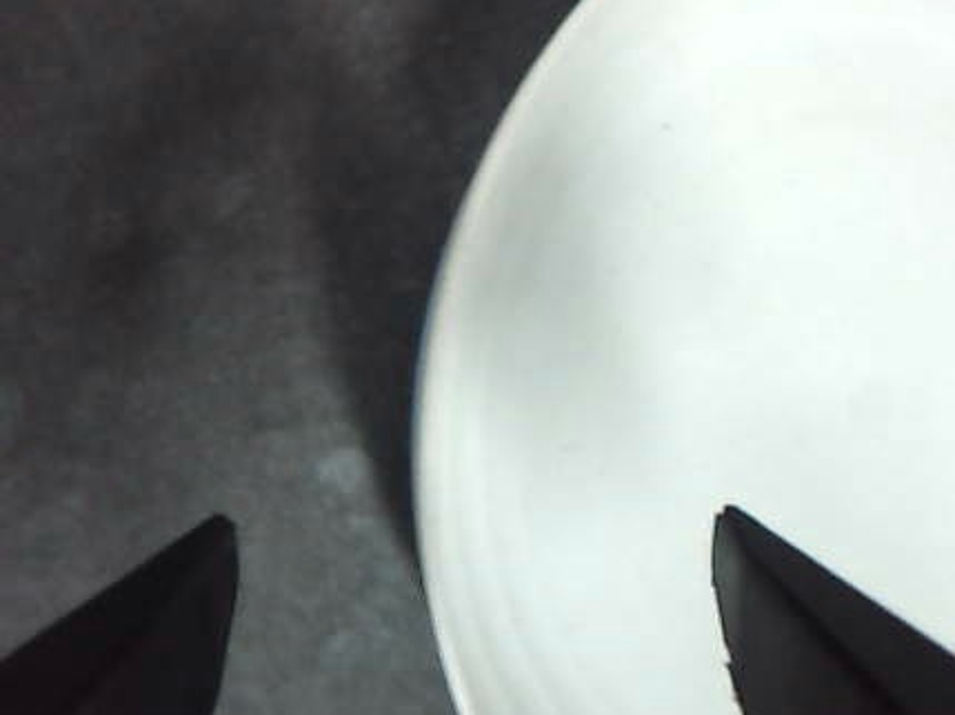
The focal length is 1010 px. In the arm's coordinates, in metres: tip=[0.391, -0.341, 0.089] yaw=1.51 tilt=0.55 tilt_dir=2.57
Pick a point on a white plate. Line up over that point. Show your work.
White plate: at (809, 247)
Going straight down, the gripper lands at: (424, 516)
Offset right in the picture ≈ 0.084 m
Offset up in the picture ≈ 0.048 m
Picture right, in the arm's axes = (cos(yaw), sin(yaw)) = (cos(1.51), sin(1.51)) = (0.061, 0.998)
Picture up, in the arm's axes = (-sin(yaw), cos(yaw)) = (-0.998, 0.061)
Move = offset right · picture right + offset up · picture up = 0.084 · (0.061, 0.998) + 0.048 · (-0.998, 0.061) = (-0.043, 0.087) m
Goal = tip + move = (0.391, -0.341) + (-0.043, 0.087) = (0.348, -0.254) m
Length of the move = √((-0.043)² + 0.087²) = 0.097 m
Lined up before moving (within 0.02 m)? 0.097 ≥ 0.02, so no
